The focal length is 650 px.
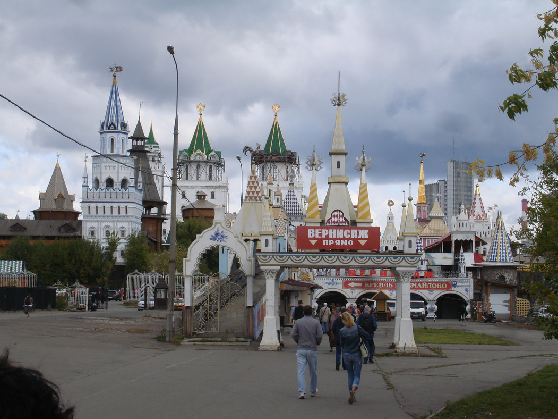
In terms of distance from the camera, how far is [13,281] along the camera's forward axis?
129 ft

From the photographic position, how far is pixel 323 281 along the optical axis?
196 ft

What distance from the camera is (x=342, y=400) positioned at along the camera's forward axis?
11.1 m

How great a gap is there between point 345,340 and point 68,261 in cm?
5277

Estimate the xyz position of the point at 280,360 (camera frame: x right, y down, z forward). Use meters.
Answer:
(0.03, 4.00, 17.23)

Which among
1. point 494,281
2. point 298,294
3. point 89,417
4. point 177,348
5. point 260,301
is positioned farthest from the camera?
point 494,281

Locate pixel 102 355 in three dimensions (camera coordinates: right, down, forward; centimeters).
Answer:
(-452, 374, 1662)

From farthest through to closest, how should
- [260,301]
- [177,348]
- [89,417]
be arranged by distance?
[260,301]
[177,348]
[89,417]

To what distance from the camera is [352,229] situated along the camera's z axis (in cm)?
2042

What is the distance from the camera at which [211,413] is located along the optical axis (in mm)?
9558

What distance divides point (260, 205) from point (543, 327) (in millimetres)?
21820

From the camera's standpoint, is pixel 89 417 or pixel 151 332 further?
pixel 151 332

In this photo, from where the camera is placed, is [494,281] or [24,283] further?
[494,281]

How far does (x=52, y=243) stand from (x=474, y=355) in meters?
51.4

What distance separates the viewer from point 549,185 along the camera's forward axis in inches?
451

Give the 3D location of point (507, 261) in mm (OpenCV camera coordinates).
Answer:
(19879, 4554, 56414)

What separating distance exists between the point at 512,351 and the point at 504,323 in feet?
86.6

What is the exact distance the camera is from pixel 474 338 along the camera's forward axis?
27.7 metres

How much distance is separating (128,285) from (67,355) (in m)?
41.1

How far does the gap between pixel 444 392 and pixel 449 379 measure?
1788mm

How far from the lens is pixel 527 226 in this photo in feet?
40.3

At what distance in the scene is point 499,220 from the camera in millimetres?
57826

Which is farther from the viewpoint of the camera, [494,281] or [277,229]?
[494,281]
